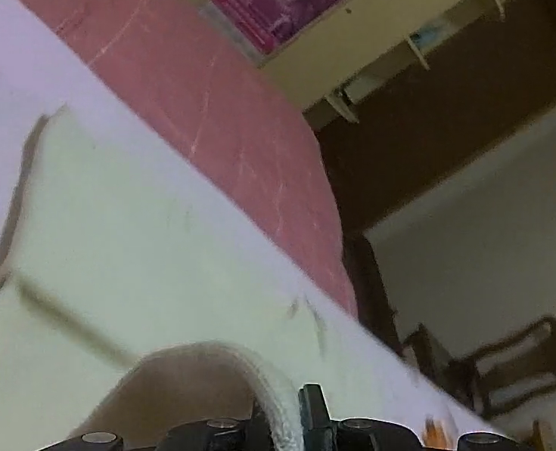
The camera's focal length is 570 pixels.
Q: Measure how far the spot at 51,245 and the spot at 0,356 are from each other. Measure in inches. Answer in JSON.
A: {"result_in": 3.2}
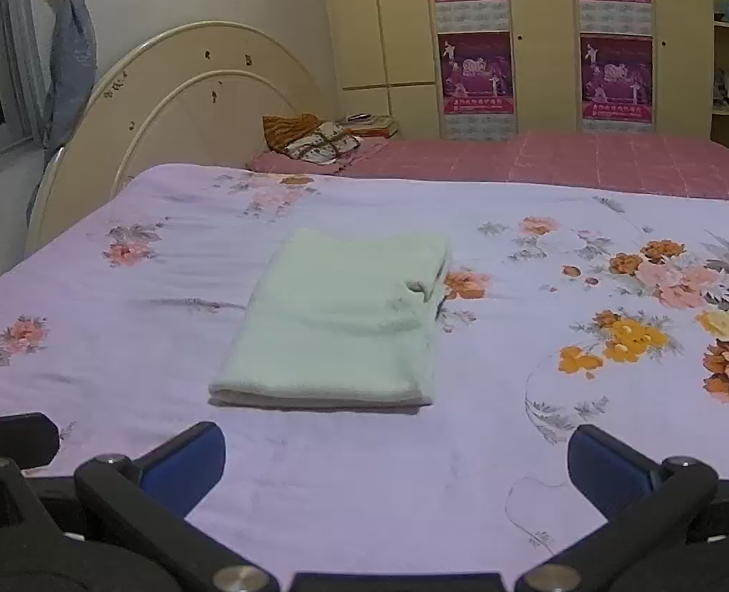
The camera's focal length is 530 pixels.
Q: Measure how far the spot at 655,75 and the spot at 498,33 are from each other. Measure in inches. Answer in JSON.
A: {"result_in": 34.3}
